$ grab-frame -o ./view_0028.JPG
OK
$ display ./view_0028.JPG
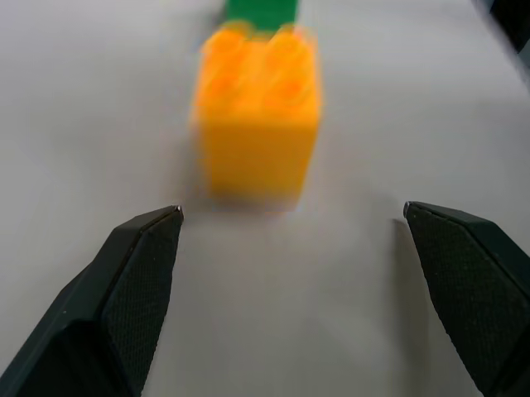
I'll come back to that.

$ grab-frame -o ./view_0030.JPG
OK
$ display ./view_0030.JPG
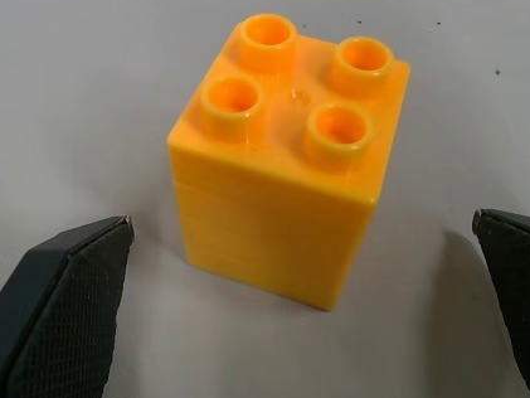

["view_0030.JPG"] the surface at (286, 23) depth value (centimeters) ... 8.6
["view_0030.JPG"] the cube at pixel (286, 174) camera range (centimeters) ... 7.2
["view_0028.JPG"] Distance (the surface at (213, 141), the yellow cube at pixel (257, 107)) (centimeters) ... 1.5
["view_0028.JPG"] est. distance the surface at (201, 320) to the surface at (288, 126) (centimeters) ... 5.3
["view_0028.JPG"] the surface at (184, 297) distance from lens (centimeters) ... 8.6
